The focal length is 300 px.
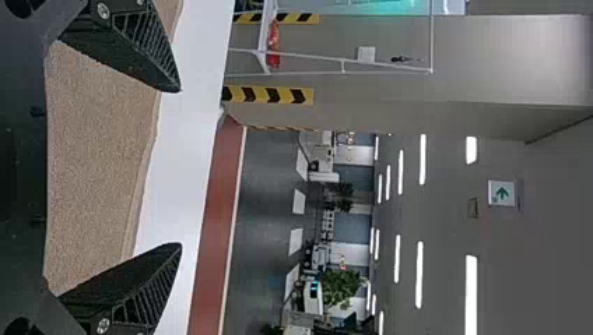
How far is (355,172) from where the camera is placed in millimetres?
13799

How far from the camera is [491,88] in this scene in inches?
81.23

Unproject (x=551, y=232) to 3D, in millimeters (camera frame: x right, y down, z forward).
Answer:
(1995, 528, 2394)

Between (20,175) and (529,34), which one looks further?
(529,34)

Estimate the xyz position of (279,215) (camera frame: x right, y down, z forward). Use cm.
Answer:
(-38.2, 85.9, 527.3)

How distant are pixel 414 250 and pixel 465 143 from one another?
328.3cm

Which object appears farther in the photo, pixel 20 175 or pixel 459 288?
pixel 459 288

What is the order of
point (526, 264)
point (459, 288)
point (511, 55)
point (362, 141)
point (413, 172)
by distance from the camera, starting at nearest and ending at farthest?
1. point (511, 55)
2. point (526, 264)
3. point (459, 288)
4. point (413, 172)
5. point (362, 141)

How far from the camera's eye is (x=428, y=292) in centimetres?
546.4

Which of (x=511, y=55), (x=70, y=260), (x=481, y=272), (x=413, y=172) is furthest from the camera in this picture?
(x=413, y=172)

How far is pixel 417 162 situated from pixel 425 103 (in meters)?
5.110

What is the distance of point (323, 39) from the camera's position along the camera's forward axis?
7.633ft

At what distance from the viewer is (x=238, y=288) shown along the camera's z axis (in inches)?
132.13

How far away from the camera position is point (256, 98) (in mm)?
2351

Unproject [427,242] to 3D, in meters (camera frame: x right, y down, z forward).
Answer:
(2.424, 1.463, 5.809)

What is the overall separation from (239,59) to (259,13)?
0.428 m

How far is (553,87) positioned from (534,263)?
151.2 centimetres

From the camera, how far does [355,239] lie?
1357.4 cm

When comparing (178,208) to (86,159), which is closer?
(86,159)

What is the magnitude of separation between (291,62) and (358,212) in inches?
480.36

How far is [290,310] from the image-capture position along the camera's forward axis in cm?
646.4

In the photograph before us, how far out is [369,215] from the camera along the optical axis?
45.074 ft

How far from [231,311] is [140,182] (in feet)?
10.643
